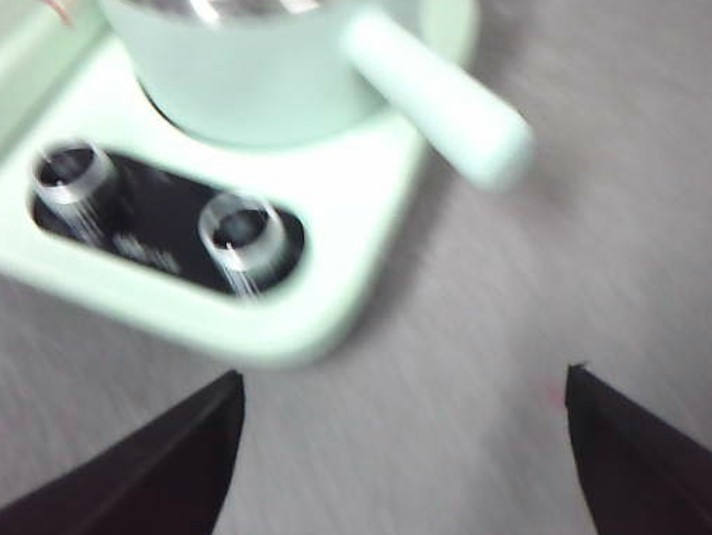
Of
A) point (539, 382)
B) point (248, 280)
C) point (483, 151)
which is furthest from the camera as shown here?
point (539, 382)

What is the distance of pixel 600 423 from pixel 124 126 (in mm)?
295

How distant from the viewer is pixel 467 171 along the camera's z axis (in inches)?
9.47

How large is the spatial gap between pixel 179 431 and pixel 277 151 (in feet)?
0.761

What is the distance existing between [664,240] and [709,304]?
42mm

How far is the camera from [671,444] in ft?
0.289

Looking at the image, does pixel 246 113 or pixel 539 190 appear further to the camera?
pixel 539 190

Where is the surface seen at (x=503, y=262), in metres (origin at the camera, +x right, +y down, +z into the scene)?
(0.080, -0.003, 0.342)

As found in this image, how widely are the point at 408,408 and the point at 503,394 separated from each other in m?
0.046

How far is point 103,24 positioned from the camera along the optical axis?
1.170ft

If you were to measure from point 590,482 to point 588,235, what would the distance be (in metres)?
0.261

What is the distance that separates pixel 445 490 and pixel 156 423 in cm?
21.4

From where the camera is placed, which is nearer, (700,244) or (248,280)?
(248,280)

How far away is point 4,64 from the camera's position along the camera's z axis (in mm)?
309

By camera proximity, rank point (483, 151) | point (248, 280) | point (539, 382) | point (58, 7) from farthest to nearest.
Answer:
point (58, 7) → point (539, 382) → point (248, 280) → point (483, 151)

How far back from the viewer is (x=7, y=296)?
351 mm

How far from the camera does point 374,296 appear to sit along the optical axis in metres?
0.338

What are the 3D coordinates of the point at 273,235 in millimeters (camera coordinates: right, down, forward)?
(-35, -14, 274)

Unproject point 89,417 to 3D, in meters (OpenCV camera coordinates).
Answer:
(-0.126, 0.071, 0.318)

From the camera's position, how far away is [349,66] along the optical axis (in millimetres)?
275

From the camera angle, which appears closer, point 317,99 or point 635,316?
point 317,99

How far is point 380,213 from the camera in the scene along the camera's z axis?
297 mm

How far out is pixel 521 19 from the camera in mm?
429
